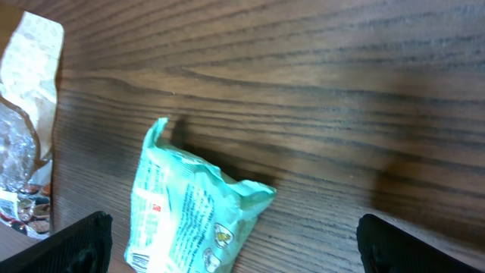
1. How far should the end effector advance along its axis to be level with the teal packet in cm?
2.3 centimetres
2. Left of the end effector or right of it, where's the teal packet?
left
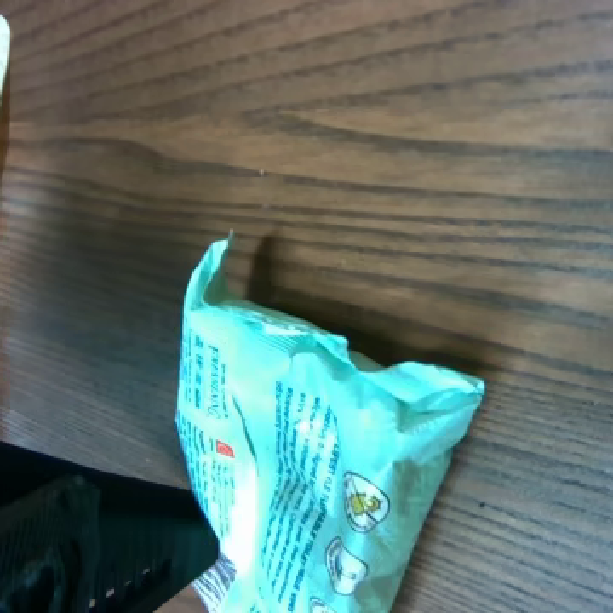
3. How far should the end effector advance along its axis to be level with the teal packet in cm?
3.0 centimetres
4. Left of the end effector or right of it, where's the teal packet?
left
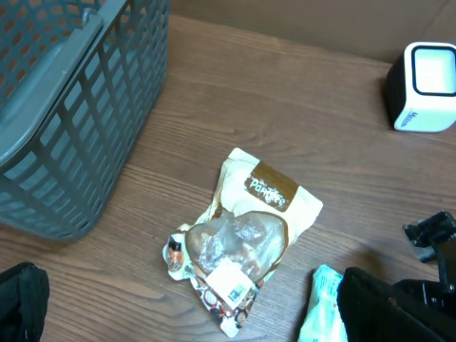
5. How far should the end effector advance along its axis to be level with the packet at pixel column 223, row 252 in cm?
23.2 centimetres
6. Left of the end effector or right of it, where's the packet at pixel column 223, row 252?
right
